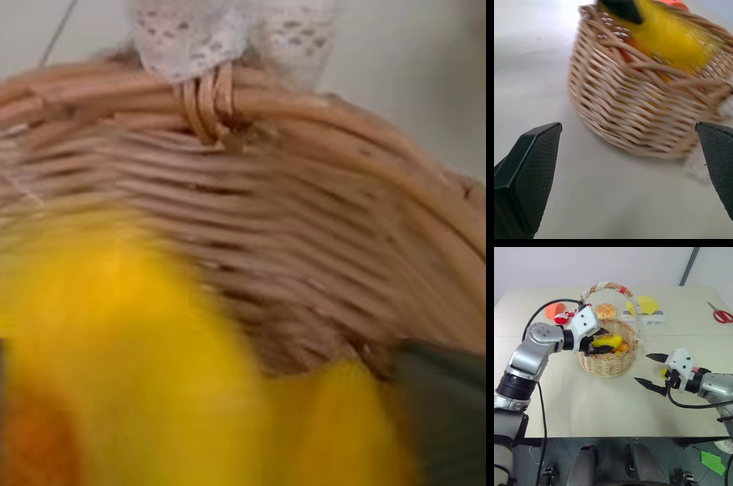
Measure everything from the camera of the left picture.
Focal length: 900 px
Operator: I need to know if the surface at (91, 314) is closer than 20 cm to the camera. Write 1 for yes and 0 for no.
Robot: 1
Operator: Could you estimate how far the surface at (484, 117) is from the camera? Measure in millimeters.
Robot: About 294 mm.
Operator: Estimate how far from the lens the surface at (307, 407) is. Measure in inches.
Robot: About 5.7 in.
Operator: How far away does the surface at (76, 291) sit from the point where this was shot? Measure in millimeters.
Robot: About 132 mm.
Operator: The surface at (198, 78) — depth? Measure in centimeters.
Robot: About 17.6 cm.
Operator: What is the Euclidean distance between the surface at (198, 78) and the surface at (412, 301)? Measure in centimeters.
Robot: About 5.8 cm.
